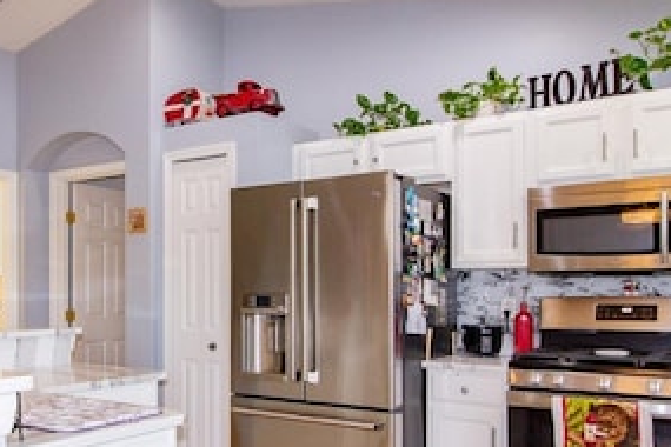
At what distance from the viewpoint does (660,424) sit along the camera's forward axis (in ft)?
10.2

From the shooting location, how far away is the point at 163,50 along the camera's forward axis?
4.62 metres

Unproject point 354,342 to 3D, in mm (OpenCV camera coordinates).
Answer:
(74, 560, 3506)

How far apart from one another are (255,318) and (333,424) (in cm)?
67

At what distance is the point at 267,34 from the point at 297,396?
2579 millimetres

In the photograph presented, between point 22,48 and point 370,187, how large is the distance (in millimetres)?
3157

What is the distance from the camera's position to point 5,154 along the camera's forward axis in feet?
16.8

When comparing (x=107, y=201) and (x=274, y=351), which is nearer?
(x=274, y=351)

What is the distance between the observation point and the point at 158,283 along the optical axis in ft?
14.7

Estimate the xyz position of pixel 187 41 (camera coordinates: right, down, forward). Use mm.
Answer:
(-979, -1180, 4837)

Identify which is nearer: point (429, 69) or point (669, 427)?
point (669, 427)

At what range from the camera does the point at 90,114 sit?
480cm

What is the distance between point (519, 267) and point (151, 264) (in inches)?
82.7

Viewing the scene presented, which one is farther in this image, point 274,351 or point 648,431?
point 274,351

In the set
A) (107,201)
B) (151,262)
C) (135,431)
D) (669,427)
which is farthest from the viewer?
(107,201)

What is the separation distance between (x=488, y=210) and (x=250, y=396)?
4.90ft

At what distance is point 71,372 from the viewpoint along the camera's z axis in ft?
8.59

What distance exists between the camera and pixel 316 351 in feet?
11.8

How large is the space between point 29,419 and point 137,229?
295 cm

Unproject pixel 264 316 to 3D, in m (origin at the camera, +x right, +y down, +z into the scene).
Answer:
(-0.37, 0.48, 3.76)

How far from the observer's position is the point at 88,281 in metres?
5.31

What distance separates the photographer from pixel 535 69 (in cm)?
430

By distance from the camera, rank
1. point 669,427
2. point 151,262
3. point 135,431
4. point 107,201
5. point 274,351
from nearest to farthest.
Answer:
1. point 135,431
2. point 669,427
3. point 274,351
4. point 151,262
5. point 107,201
